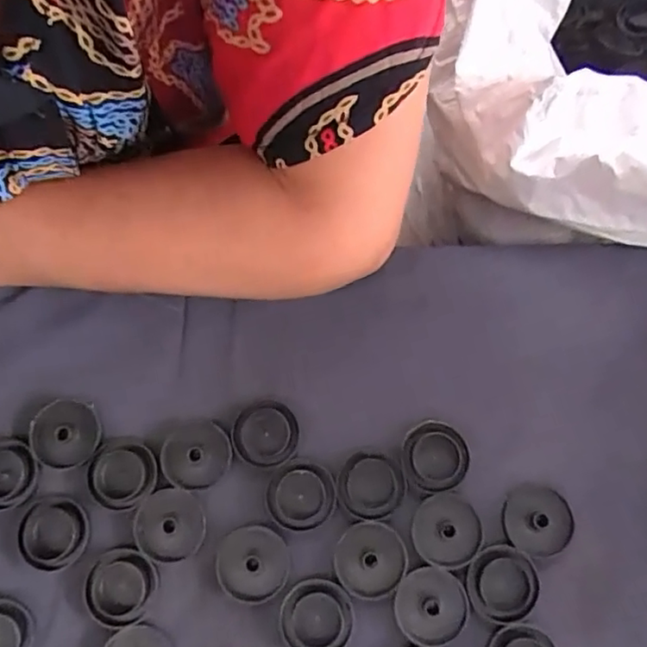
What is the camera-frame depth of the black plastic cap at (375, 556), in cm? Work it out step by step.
Edges: (370, 521), (370, 600)
Actual span parallel to the image plane ≈ 3.6 cm
Span in pixels = 600 − 521 = 79 px
Focal length ≈ 580 px
Depth = focal length × actual span ÷ span in pixels = 580 × 3.6 ÷ 79 = 26.4 cm
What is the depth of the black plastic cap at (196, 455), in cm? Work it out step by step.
Edges: (159, 455), (232, 455)
Actual span parallel to the image plane ≈ 3.5 cm
Span in pixels = 232 − 159 = 73 px
Depth = focal length × actual span ÷ span in pixels = 580 × 3.5 ÷ 73 = 27.8 cm
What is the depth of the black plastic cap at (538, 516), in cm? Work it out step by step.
Edges: (536, 485), (536, 557)
Actual span parallel to the image plane ≈ 3.4 cm
Span in pixels = 557 − 485 = 72 px
Depth = focal length × actual span ÷ span in pixels = 580 × 3.4 ÷ 72 = 27.4 cm
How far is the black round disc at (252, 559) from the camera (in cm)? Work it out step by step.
Edges: (252, 525), (252, 603)
Actual span parallel to the image plane ≈ 3.6 cm
Span in pixels = 603 − 525 = 78 px
Depth = focal length × actual span ÷ span in pixels = 580 × 3.6 ÷ 78 = 26.8 cm
